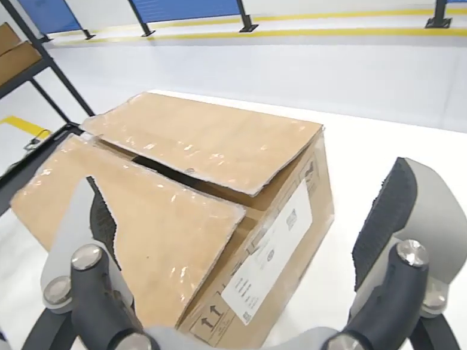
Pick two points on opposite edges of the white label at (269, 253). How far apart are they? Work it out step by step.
True size ≈ 12.5 cm
Edge pixels: (234, 310), (307, 194)
Size in the image = √((307 − 234)² + (310 − 194)²) = 137 px
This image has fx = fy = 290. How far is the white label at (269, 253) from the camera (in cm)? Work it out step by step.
Distance from the camera = focal length × true size / size in the image = 290 × 12.5 / 137 = 26.5 cm
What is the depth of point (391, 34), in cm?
192.2
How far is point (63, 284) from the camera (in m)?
0.08
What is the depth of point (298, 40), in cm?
221.9
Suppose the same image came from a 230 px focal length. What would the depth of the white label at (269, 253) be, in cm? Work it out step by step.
Distance from the camera = focal length × true size / size in the image = 230 × 12.5 / 137 = 21.0 cm
